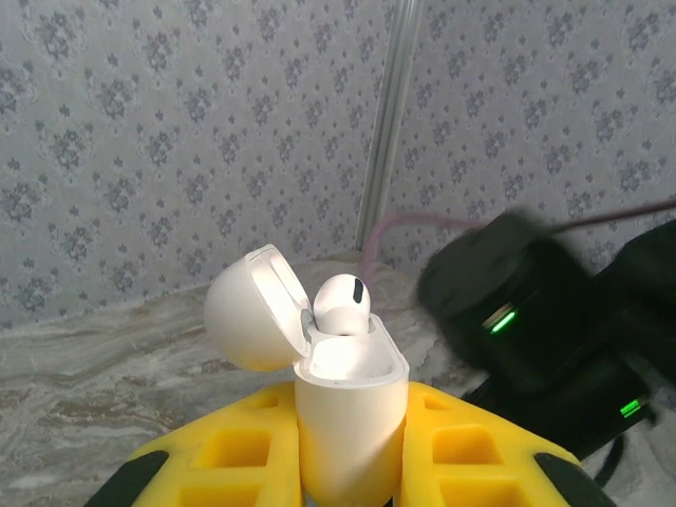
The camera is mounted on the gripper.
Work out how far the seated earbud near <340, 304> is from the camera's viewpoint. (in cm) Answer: Approximately 9.3 centimetres.
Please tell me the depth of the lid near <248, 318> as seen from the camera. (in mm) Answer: Approximately 67 millimetres.
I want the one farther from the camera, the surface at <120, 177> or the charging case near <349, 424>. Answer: The surface at <120, 177>.
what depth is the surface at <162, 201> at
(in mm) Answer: Approximately 636 millimetres.
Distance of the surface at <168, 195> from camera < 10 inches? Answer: No.
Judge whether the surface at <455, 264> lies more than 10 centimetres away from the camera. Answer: Yes.
